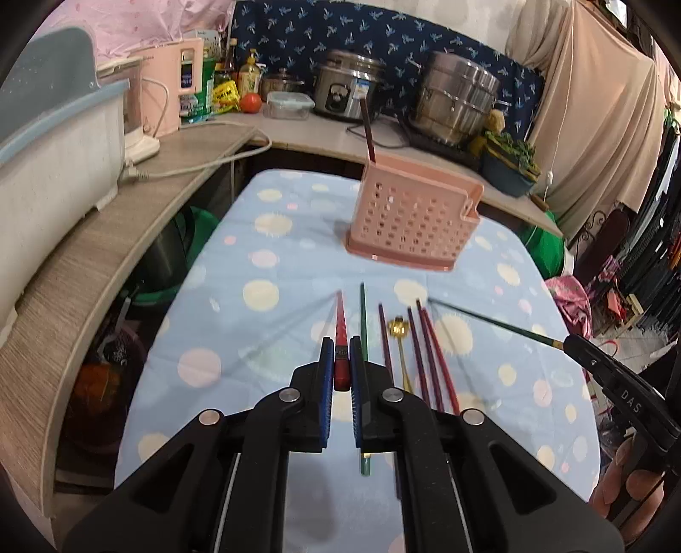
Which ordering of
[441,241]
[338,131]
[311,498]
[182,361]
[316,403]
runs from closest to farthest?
1. [316,403]
2. [311,498]
3. [182,361]
4. [441,241]
5. [338,131]

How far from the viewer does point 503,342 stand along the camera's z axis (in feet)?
1.078

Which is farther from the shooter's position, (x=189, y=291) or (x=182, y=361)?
(x=189, y=291)

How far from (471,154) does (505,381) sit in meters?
0.829

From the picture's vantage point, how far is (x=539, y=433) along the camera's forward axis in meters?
0.231

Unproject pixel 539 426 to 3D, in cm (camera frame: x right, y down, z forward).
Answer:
(27.3, 20.9, 23.8)

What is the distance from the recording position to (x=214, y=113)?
631 millimetres

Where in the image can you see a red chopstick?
[341,323]

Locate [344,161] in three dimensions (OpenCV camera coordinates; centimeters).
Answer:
(0.7, -29.5, 62.7)

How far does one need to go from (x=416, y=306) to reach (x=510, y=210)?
577 mm

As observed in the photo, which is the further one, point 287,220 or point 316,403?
point 287,220

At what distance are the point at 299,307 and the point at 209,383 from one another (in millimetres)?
140

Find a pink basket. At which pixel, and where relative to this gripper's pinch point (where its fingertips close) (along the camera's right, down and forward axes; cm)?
(411, 217), offset (9.5, -11.4, 21.1)

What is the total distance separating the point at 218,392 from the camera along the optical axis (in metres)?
0.220

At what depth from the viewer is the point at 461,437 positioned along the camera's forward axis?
58 mm

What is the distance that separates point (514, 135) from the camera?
2.854 feet

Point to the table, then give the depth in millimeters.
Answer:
(264, 230), 394 millimeters

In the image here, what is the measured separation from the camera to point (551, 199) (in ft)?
3.474

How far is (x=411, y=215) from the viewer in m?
0.341

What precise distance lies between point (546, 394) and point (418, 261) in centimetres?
30.4
